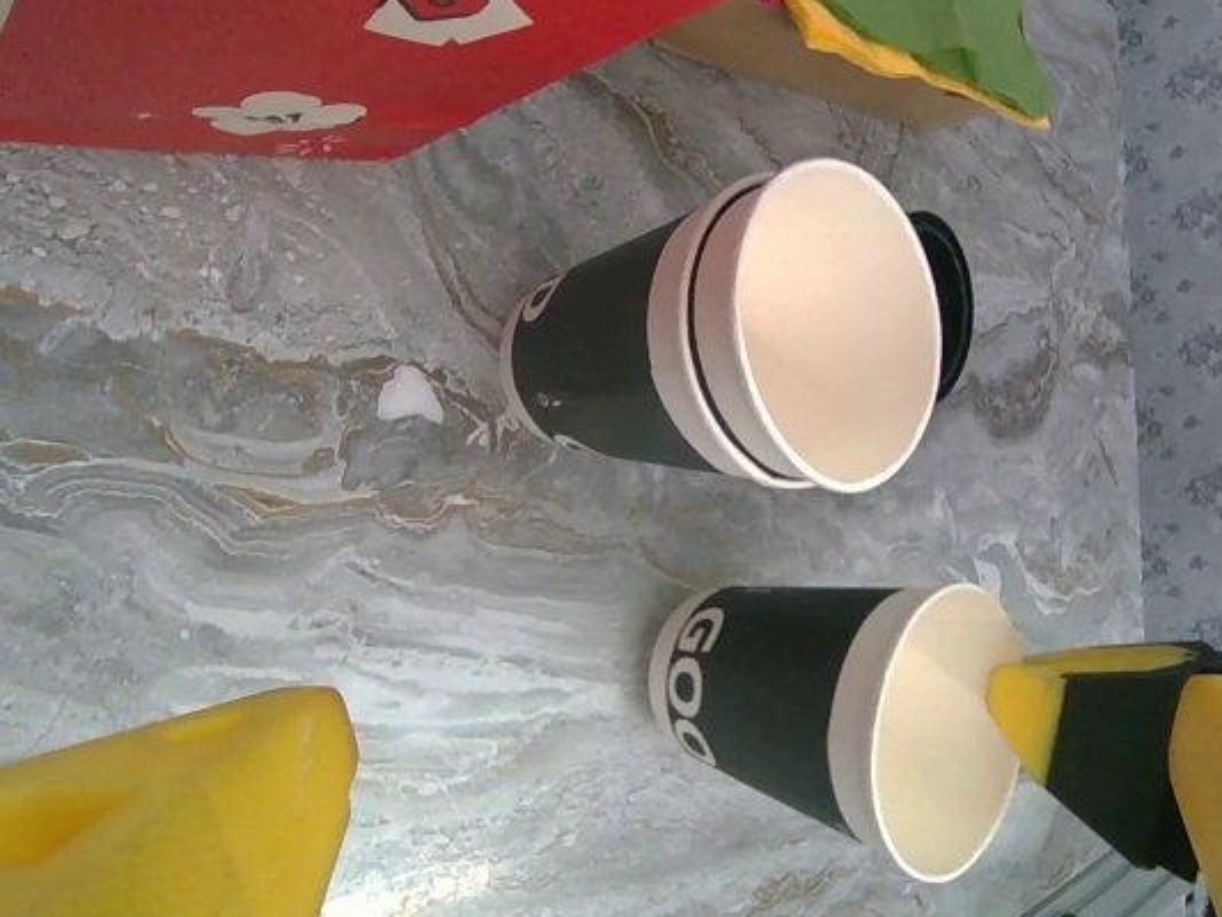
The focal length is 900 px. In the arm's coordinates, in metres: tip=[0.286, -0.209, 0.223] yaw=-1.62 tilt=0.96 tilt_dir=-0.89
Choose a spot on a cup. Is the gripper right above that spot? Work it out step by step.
Cup: at (837, 700)
Where the gripper would land: (189, 598)
Gap right in the picture ≈ 0.139 m
Gap up in the picture ≈ -0.031 m
Picture right, in the arm's axes = (cos(yaw), sin(yaw)) = (cos(-1.62), sin(-1.62)) = (-0.049, -0.999)
Picture up, in the arm's axes = (-sin(yaw), cos(yaw)) = (0.999, -0.049)
Move = gap right × picture right + gap up × picture up = 0.139 × (-0.049, -0.999) + (-0.031) × (0.999, -0.049) = (-0.038, -0.137) m
Target = tip + move = (0.286, -0.209) + (-0.038, -0.137) = (0.248, -0.346) m
Distance to move = √((-0.038)² + (-0.137)²) = 0.142 m
Lined up (within 0.02 m)? 0.142 ≥ 0.02, so no
